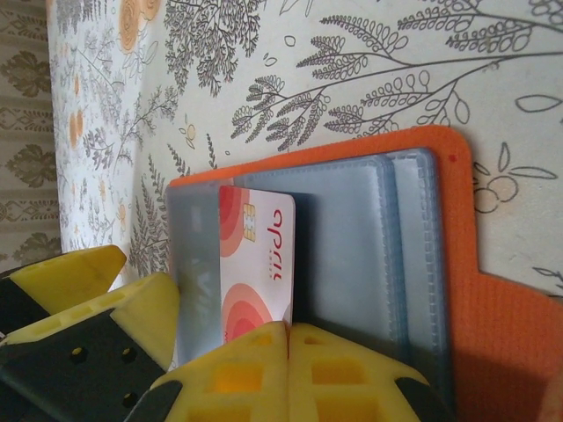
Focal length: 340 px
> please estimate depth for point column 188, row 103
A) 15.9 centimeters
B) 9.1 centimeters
A
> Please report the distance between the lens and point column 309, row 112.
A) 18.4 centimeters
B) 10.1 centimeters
B
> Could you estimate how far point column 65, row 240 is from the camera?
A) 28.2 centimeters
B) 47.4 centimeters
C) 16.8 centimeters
B
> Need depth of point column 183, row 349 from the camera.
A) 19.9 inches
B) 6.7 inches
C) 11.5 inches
B
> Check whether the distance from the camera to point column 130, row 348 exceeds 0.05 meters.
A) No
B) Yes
B
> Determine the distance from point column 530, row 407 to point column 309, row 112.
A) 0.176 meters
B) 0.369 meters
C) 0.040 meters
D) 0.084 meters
D
